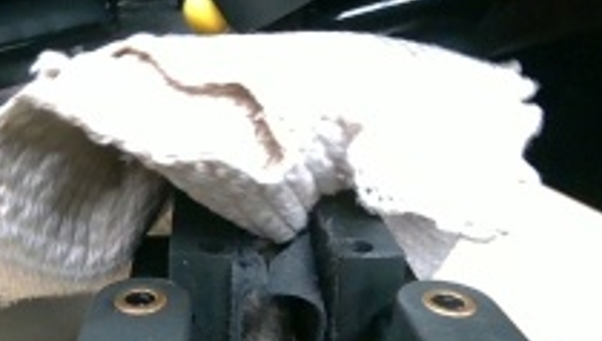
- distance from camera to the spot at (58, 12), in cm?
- 125.5 cm
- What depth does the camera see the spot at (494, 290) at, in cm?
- 39.8 cm
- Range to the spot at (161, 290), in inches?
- 2.9 in
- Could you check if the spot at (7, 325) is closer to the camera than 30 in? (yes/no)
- yes
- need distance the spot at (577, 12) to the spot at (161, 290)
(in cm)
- 13.7 cm
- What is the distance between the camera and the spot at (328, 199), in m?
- 0.096 m
